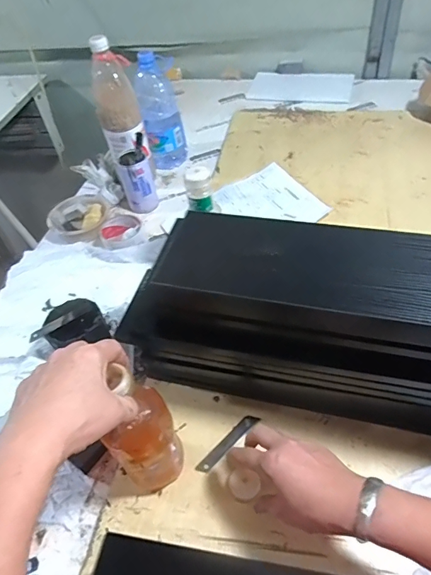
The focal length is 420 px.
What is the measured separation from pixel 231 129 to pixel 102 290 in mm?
578

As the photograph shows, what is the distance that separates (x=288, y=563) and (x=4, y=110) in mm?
1385

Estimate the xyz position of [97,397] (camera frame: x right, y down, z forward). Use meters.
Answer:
(-0.092, 0.086, 0.324)

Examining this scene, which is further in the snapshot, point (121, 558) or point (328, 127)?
point (328, 127)

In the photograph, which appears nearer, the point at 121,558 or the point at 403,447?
the point at 403,447

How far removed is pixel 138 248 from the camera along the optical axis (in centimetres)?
78.4

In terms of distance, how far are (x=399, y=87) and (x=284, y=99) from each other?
30.3 cm

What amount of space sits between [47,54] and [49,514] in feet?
4.49

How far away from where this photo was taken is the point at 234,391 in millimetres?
576

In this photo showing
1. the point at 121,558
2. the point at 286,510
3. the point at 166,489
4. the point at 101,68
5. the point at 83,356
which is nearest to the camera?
the point at 83,356

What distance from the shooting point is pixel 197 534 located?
472mm

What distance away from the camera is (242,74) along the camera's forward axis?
128.4cm

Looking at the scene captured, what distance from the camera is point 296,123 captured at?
1053 mm

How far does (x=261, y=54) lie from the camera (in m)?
1.22

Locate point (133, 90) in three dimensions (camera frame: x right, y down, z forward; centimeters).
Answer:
(-17.0, -40.9, 86.7)

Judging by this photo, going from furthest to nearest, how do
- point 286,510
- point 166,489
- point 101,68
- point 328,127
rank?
point 328,127 → point 101,68 → point 166,489 → point 286,510

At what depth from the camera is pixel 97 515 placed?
1.677 feet

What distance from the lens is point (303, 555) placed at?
1.482 feet

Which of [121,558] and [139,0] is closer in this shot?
[121,558]

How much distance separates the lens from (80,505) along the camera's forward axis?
0.52m

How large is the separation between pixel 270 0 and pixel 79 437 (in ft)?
3.91

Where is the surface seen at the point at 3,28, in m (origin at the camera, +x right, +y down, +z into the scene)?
(-0.643, -0.787, 1.265)

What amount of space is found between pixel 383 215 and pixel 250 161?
1.101 ft
